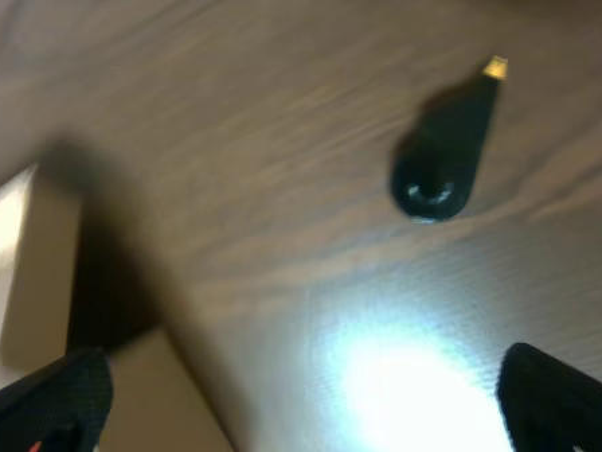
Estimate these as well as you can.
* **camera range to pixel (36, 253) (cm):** 25.7
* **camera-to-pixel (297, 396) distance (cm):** 30.9
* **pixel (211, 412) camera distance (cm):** 32.4
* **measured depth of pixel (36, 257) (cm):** 25.6
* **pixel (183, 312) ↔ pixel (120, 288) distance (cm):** 5.5
